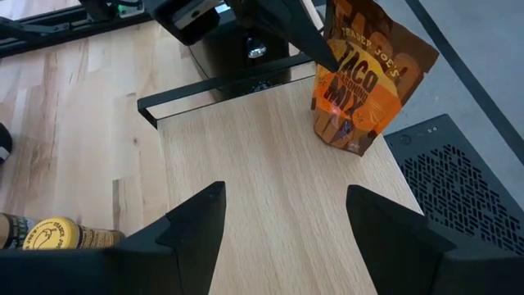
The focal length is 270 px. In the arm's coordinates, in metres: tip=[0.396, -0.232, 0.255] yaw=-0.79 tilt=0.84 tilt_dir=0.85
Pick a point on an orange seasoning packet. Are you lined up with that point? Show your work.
Orange seasoning packet: pixel (359, 78)
Going straight down, the gripper lands at: (288, 239)
Gap right in the image ≈ 0.050 m
Gap up in the image ≈ 0.087 m
Image right, in the arm's axes = (cos(yaw), sin(yaw)) = (cos(-0.79), sin(-0.79)) = (0.704, -0.710)
Image up, in the arm's axes = (-sin(yaw), cos(yaw)) = (0.710, 0.704)
Move = gap right × image right + gap up × image up = 0.050 × (0.704, -0.710) + 0.087 × (0.710, 0.704) = (0.097, 0.026) m
New position = tip + move = (0.396, -0.232) + (0.097, 0.026) = (0.493, -0.206) m
Distance to move = √(0.097² + 0.026²) = 0.100 m
Lined up (within 0.02 m)? 0.100 ≥ 0.02, so no
